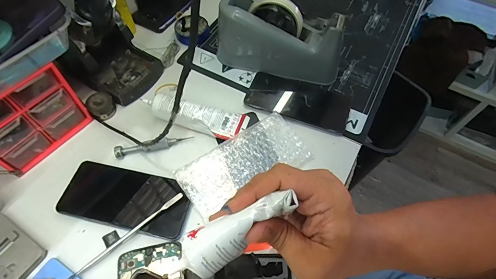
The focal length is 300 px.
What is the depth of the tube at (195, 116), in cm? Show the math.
Opposite edges: (141, 99), (246, 127)
Actual span parallel to the image plane: about 16.2 cm
Span in the image = sqrt((246 - 141)^2 + (127 - 99)^2) = 109 px
Distance from the camera = focal length * actual span / span in the image = 300 * 16.2 / 109 = 44.6 cm
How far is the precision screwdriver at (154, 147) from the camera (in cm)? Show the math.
Opposite edges: (113, 153), (193, 136)
Actual span parallel to the image plane: about 11.5 cm
Span in the image = sqrt((193 - 113)^2 + (153 - 136)^2) = 82 px
Distance from the camera = focal length * actual span / span in the image = 300 * 11.5 / 82 = 42.1 cm
